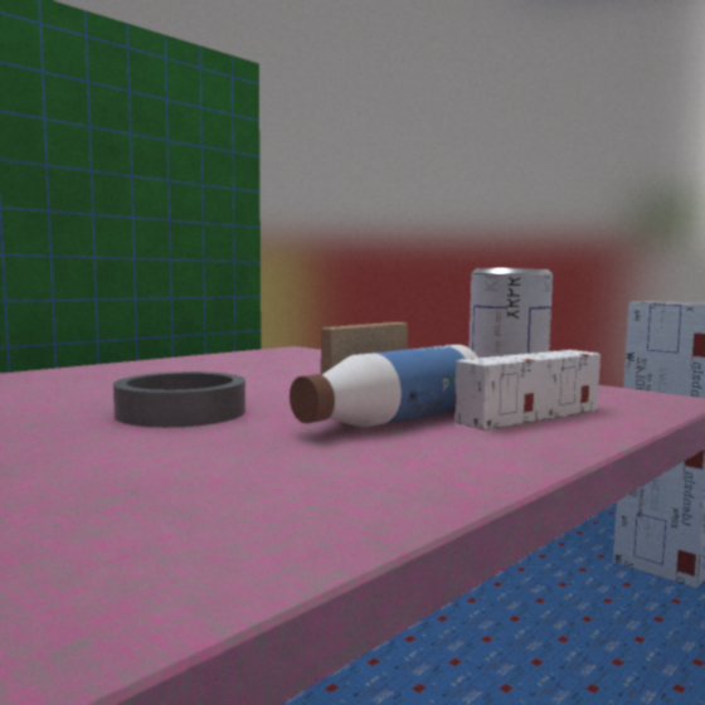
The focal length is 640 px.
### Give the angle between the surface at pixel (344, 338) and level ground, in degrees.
about 90°

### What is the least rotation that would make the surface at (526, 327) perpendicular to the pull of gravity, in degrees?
about 90°

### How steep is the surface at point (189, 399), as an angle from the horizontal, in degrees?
about 90°

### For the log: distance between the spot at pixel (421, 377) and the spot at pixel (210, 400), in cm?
about 14.5 cm

